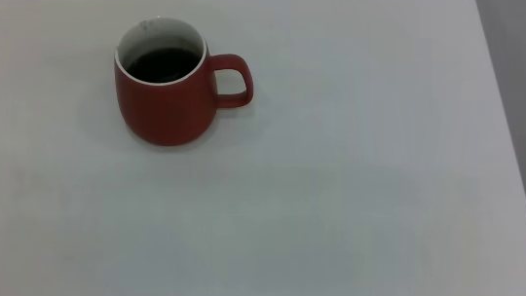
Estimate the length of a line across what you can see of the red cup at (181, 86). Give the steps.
True size ≈ 11.2 cm
Edge pixels: (139, 23), (208, 126)
Apparent size = sqrt((208 - 139)^2 + (126 - 23)^2) = 124 px
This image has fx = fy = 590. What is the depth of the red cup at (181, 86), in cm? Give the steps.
Distance from the camera = focal length * true size / apparent size = 590 * 11.2 / 124 = 53.3 cm
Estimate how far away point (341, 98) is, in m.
0.602
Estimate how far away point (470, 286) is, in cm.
50.3
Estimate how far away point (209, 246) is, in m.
0.518
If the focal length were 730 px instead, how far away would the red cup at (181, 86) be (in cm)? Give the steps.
Distance from the camera = focal length * true size / apparent size = 730 * 11.2 / 124 = 65.9 cm
